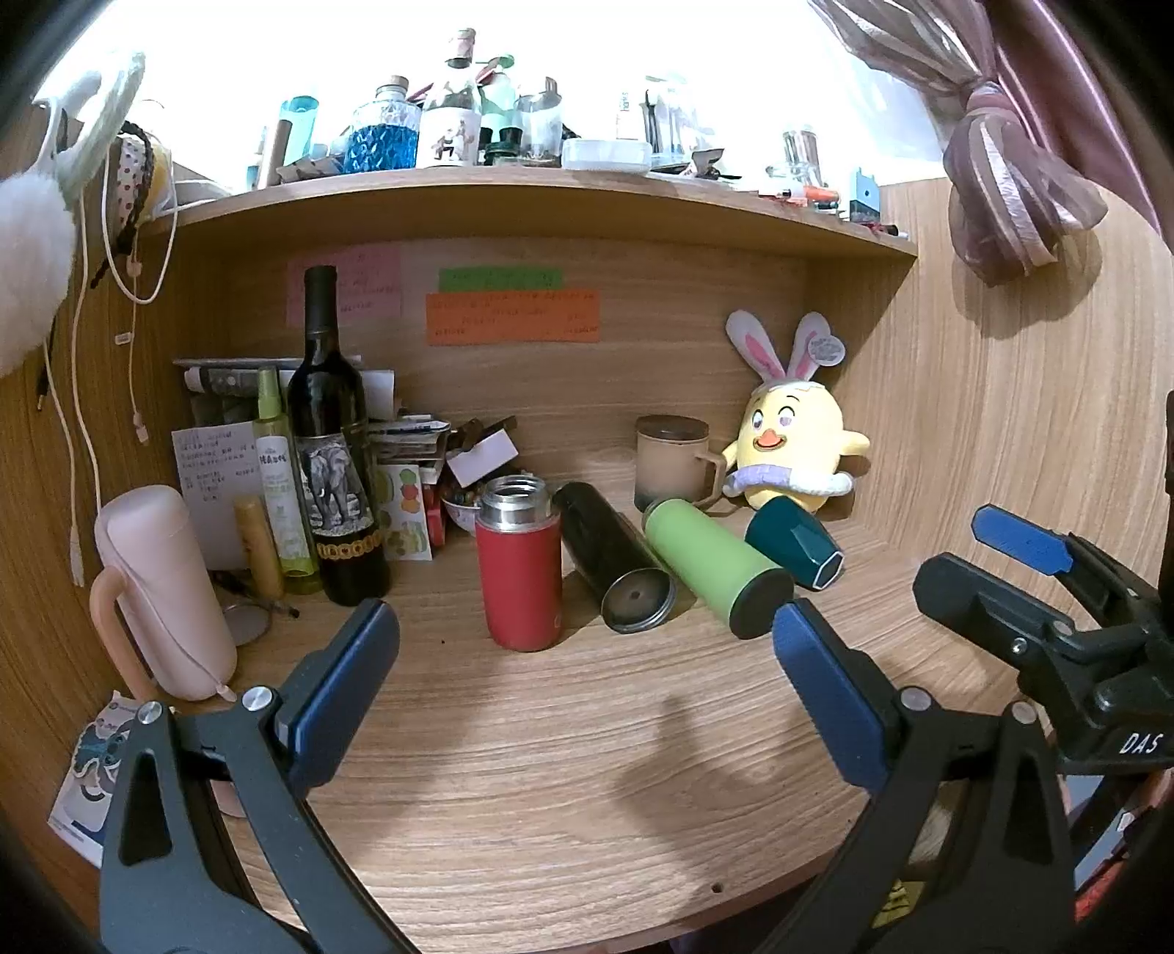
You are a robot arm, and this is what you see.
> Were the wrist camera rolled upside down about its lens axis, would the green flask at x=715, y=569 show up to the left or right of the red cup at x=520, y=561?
left
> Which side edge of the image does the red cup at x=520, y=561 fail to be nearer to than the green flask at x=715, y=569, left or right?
right
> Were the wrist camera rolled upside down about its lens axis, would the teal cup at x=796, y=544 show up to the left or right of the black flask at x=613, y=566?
left
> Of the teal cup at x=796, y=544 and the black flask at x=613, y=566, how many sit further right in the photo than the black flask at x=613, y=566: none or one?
one
